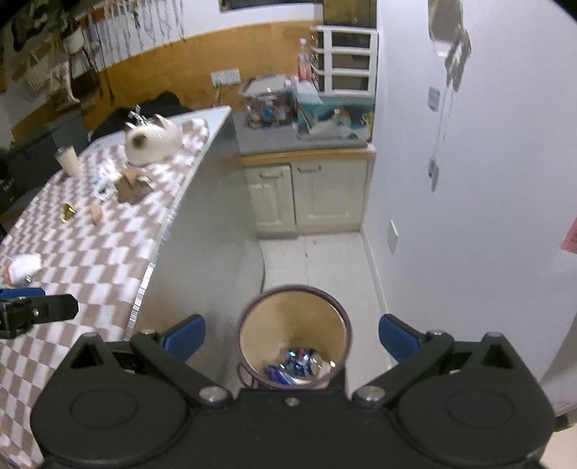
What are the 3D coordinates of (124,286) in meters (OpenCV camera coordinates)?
(-0.251, 0.053, 0.334)

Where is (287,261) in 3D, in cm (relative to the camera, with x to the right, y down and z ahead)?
(-3.5, 5.5, 135.3)

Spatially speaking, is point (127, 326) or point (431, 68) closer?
point (127, 326)

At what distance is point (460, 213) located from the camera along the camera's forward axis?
493 millimetres

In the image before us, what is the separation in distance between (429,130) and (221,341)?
0.760 meters

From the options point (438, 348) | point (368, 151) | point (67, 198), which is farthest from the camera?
point (368, 151)

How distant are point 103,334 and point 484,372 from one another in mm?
399

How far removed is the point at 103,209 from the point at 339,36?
95.4 cm

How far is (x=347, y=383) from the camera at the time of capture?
923 mm

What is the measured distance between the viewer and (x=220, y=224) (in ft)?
2.354

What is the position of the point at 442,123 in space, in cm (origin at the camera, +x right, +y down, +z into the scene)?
(34.2, -29.3, 50.2)

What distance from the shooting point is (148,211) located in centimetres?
46.6

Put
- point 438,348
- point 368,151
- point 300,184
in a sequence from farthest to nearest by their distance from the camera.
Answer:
1. point 300,184
2. point 368,151
3. point 438,348

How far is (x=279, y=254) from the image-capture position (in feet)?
4.545

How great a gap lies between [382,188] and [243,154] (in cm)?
59.8

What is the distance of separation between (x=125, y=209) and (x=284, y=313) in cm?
46.0

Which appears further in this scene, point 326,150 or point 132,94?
point 132,94

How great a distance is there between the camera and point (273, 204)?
127.6 centimetres

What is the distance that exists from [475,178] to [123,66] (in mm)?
1890

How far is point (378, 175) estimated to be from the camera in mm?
1076

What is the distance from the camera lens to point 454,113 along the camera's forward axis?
1.451ft

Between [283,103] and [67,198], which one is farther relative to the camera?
[283,103]

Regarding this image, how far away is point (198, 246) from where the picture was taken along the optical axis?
1.843 ft
